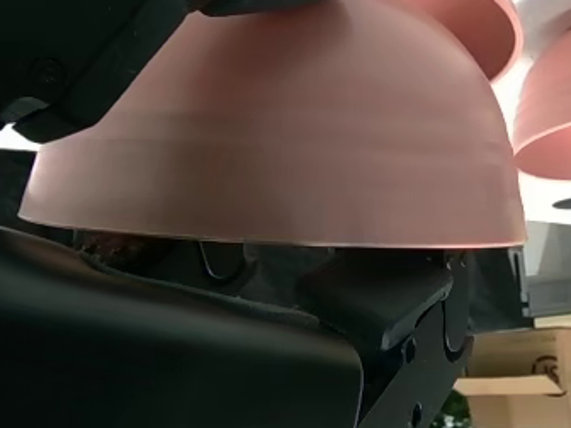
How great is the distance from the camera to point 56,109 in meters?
0.079

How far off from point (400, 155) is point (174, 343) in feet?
0.195

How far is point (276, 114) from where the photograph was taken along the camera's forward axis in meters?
0.113

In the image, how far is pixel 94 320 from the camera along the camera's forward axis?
6.7 centimetres

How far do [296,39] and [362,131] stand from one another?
20 mm

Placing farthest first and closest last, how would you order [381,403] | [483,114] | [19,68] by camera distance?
1. [483,114]
2. [381,403]
3. [19,68]

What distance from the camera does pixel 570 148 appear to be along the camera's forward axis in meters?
0.321

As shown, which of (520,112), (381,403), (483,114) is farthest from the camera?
(520,112)

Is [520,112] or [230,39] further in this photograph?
[520,112]

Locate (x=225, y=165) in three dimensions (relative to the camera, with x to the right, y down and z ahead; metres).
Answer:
(-0.010, -0.008, 0.112)

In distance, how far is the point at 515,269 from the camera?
1044mm

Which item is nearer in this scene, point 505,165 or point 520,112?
point 505,165

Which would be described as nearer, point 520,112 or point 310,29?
point 310,29

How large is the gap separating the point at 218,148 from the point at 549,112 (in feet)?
0.598

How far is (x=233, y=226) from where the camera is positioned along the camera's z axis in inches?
4.26

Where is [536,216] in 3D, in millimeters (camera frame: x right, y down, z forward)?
(261, 3, 675)

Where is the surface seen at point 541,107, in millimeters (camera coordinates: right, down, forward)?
(104, -43, 260)

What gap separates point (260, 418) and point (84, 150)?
6.6 cm

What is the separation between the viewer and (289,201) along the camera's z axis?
0.357 ft

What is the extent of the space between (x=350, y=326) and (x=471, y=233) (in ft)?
0.105

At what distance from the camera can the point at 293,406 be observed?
8.0 centimetres

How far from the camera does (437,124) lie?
4.79 inches

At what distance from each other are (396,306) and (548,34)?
23.6 centimetres
